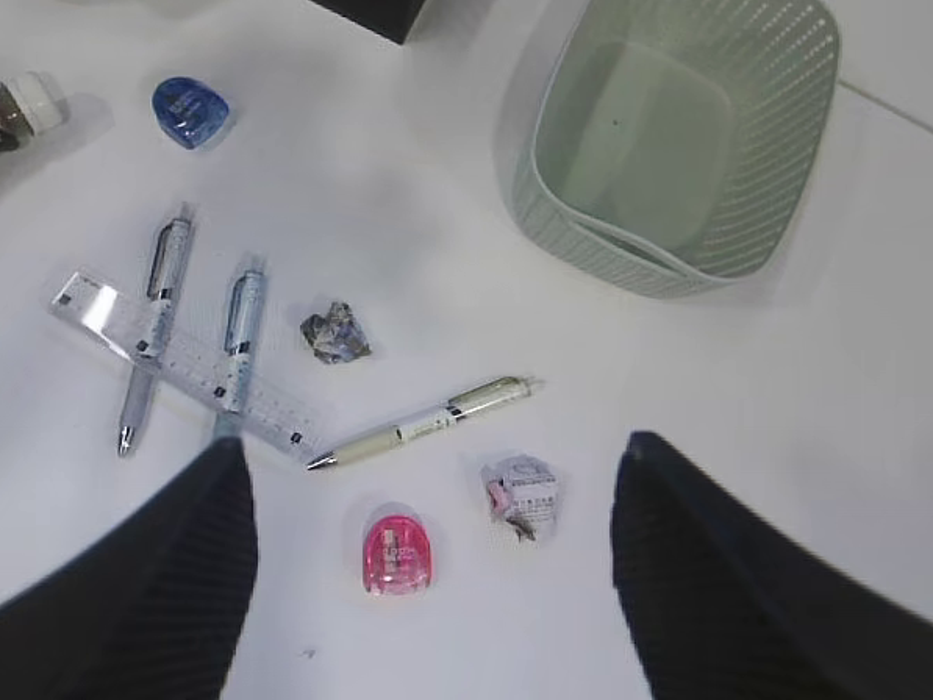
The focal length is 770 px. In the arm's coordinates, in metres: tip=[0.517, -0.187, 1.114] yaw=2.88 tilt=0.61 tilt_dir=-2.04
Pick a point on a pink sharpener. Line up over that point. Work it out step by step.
Pink sharpener: at (396, 547)
Spot straight below the gripper: (343, 433)
Gap right in the image ≈ 0.028 m
Gap up in the image ≈ -0.061 m
Image right, in the arm's axes = (cos(yaw), sin(yaw)) = (cos(2.88), sin(2.88)) = (-0.966, 0.259)
Image up, in the arm's axes = (-sin(yaw), cos(yaw)) = (-0.259, -0.966)
Move = gap right × image right + gap up × image up = 0.028 × (-0.966, 0.259) + (-0.061) × (-0.259, -0.966) = (-0.011, 0.066) m
Goal = tip + move = (0.517, -0.187) + (-0.011, 0.066) = (0.506, -0.121) m
Length of the move = √((-0.011)² + 0.066²) = 0.067 m
Lined up before the move (within 0.02 m)? 0.067 ≥ 0.02, so no
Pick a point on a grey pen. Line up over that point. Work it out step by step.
Grey pen: at (177, 232)
Spot straight below the gripper: (343, 433)
Gap right in the image ≈ -0.098 m
Gap up in the image ≈ 0.119 m
Image right, in the arm's axes = (cos(yaw), sin(yaw)) = (cos(2.88), sin(2.88)) = (-0.966, 0.259)
Image up, in the arm's axes = (-sin(yaw), cos(yaw)) = (-0.259, -0.966)
Move = gap right × image right + gap up × image up = -0.098 × (-0.966, 0.259) + 0.119 × (-0.259, -0.966) = (0.064, -0.140) m
Goal = tip + move = (0.517, -0.187) + (0.064, -0.140) = (0.581, -0.327) m
Length of the move = √(0.064² + (-0.140)²) = 0.154 m
Lined up before the move (within 0.02 m)? 0.154 ≥ 0.02, so no
